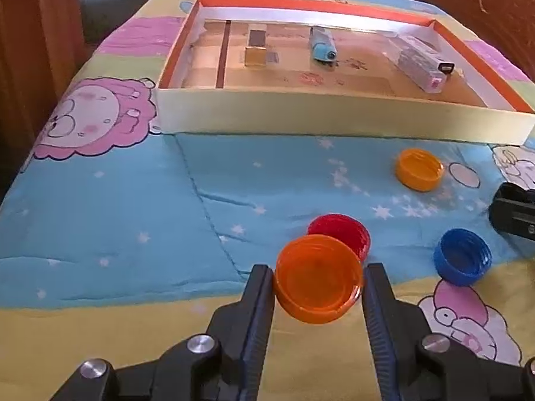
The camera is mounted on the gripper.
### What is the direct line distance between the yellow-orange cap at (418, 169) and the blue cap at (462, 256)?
6.6 cm

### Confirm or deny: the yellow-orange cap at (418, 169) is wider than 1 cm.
yes

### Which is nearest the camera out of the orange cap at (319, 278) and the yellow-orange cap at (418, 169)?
the orange cap

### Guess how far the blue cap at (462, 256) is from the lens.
18.2 cm

